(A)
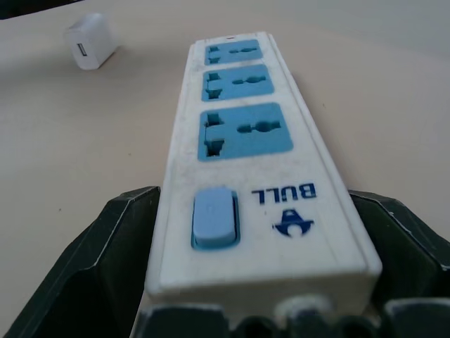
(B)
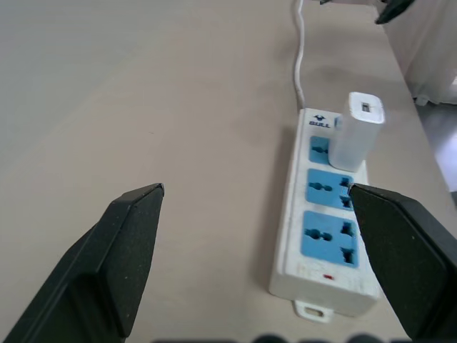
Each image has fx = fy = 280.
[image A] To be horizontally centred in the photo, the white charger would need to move right.
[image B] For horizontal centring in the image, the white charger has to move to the left.
